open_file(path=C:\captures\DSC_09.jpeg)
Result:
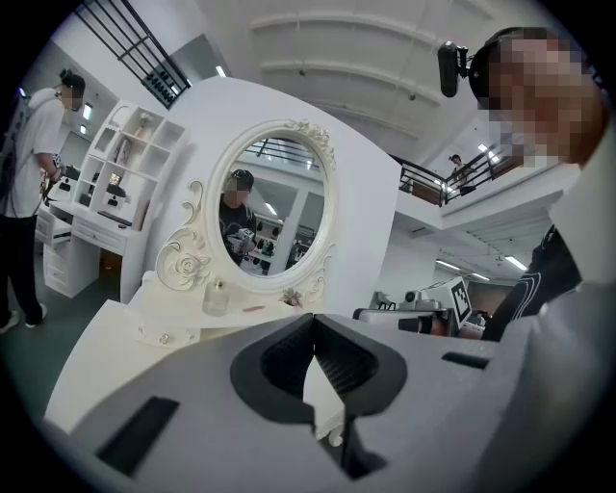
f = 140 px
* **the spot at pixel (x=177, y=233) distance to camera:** 30.7 centimeters
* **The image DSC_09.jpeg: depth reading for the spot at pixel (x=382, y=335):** 6.4 centimeters
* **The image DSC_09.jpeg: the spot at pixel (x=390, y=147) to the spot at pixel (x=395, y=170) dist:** 471.1 centimeters
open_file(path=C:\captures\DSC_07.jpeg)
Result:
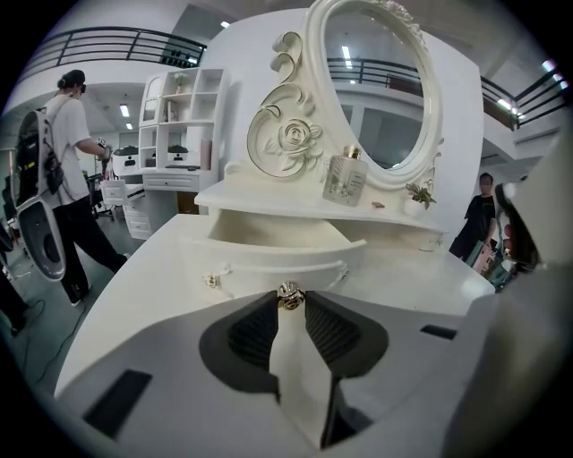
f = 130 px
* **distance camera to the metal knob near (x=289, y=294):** 10.4 centimeters
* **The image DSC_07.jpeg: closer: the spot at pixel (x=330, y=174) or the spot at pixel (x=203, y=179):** The spot at pixel (x=330, y=174)
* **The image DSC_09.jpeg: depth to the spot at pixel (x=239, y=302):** 44.2 centimeters
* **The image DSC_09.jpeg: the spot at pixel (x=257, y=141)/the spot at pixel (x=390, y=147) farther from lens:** The spot at pixel (x=390, y=147)
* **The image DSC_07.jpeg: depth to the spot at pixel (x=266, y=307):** 8.8 centimeters
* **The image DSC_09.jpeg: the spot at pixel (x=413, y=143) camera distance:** 367.5 centimeters
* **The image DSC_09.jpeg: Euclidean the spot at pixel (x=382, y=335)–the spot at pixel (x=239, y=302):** 48.9 centimeters
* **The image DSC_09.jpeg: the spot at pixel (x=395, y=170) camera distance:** 101.6 centimeters
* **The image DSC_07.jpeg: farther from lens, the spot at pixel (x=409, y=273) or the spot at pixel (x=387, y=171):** The spot at pixel (x=387, y=171)
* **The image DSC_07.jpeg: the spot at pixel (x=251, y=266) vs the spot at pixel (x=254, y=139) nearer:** The spot at pixel (x=251, y=266)
